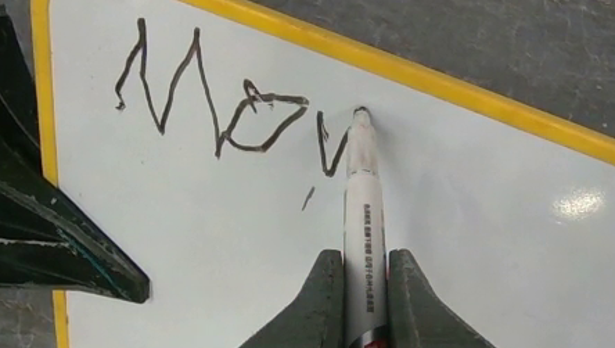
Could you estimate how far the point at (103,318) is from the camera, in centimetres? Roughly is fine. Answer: About 28 cm.
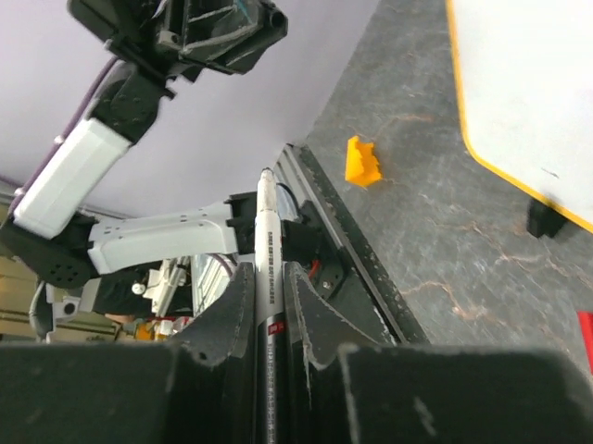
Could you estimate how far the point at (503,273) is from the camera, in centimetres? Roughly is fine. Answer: About 35 cm.
